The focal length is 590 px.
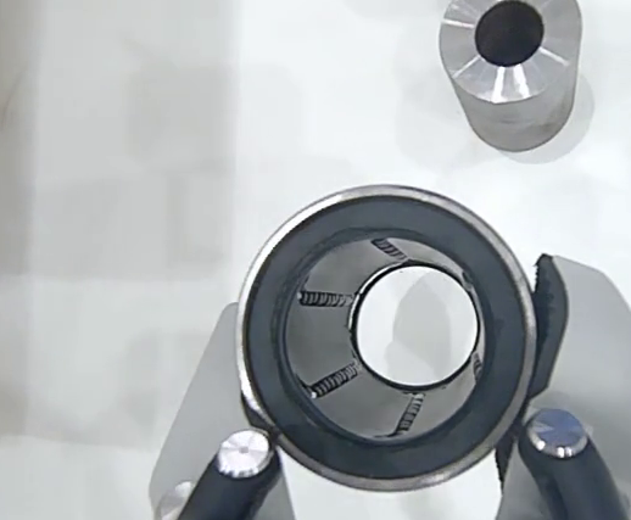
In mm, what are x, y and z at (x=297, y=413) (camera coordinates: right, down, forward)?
(-4, 27, 103)

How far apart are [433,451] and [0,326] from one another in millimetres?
248

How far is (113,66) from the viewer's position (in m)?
0.27

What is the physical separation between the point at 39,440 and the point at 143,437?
5.4cm

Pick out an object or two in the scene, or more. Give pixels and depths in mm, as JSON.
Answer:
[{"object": "linear bearing", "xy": [318, 402], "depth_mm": 106}, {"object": "small steel bushing", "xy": [515, 57], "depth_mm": 158}]

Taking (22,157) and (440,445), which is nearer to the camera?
(440,445)

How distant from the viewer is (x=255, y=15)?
24.2 centimetres

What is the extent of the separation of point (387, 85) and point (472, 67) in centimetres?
6.6

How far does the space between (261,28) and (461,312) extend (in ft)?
0.45

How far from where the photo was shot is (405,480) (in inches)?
3.72

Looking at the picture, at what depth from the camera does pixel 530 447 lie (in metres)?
0.08

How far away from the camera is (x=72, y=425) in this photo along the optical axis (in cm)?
26.2

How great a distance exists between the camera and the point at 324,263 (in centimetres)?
10.8

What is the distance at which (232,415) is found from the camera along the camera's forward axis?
0.335 ft

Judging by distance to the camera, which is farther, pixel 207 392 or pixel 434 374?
pixel 434 374

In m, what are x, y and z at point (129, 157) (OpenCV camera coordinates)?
(-0.078, -0.042, 0.261)

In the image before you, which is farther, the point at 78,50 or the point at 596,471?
the point at 78,50

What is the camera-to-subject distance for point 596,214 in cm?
18.2
